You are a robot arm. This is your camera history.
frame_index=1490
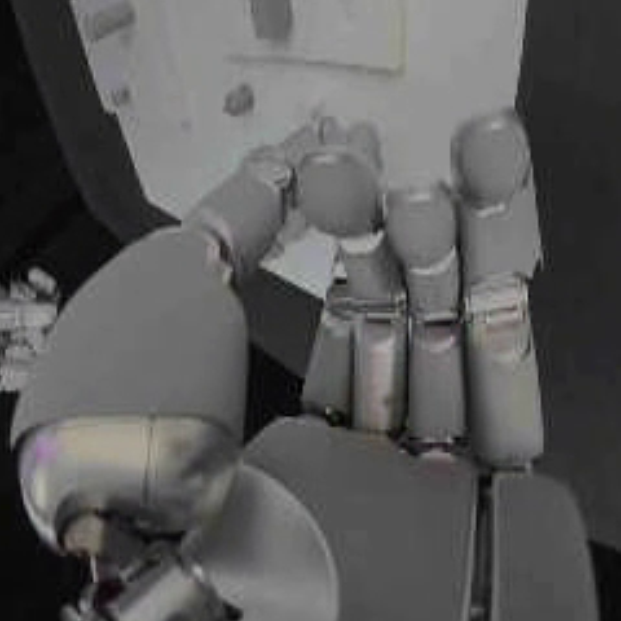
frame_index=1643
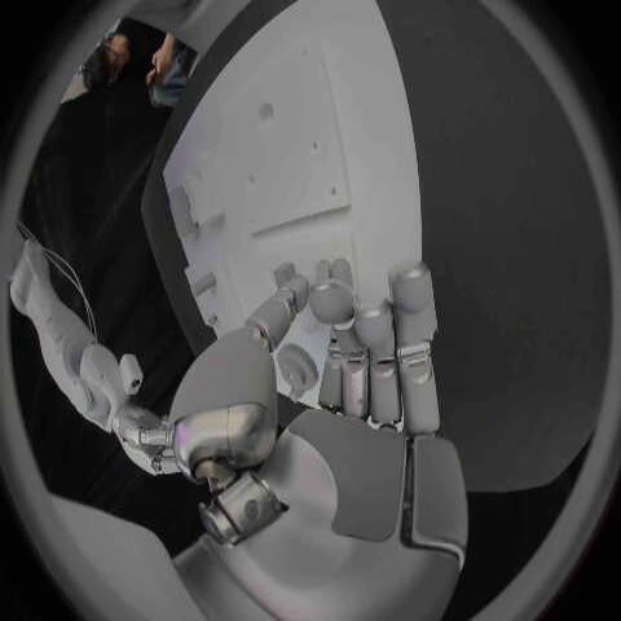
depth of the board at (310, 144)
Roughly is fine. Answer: 11 cm.
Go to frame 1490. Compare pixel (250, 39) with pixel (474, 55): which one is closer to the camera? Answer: Pixel (474, 55).
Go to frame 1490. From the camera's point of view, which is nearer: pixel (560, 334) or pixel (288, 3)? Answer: Pixel (288, 3).
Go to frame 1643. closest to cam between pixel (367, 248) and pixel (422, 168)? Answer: Pixel (422, 168).
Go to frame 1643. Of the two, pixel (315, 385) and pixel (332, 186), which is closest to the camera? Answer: Pixel (332, 186).
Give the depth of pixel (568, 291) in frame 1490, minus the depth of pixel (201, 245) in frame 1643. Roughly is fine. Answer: -7 cm.
